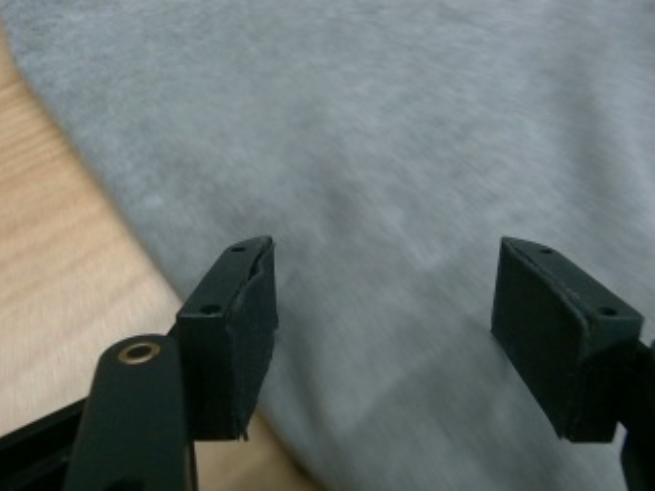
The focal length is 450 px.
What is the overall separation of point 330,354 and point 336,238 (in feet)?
0.093

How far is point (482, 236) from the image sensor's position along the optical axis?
4.31 inches

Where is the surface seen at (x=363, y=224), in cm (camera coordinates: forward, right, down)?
(10.9, 0.9, -0.5)

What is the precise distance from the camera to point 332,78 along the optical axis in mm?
146

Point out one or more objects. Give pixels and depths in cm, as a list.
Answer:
- grey cloth (420, 123): 13.6 cm

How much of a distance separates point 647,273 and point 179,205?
4.51 inches

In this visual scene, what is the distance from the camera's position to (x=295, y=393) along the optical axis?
9.1 cm

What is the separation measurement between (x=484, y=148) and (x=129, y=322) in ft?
0.360

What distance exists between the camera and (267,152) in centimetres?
12.4

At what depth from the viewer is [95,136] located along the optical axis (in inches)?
4.78

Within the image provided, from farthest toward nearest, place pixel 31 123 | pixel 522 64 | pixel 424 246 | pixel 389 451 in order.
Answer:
pixel 522 64 > pixel 31 123 > pixel 424 246 > pixel 389 451

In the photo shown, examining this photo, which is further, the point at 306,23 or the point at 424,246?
the point at 306,23

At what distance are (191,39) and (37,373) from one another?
0.109 metres

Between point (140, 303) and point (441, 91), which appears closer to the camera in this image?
point (140, 303)

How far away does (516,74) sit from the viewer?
15.6 cm

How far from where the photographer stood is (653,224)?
11.2cm

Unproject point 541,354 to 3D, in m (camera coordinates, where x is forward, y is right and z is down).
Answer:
(0.076, 0.037, 0.019)

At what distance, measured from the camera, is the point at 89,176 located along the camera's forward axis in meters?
0.123
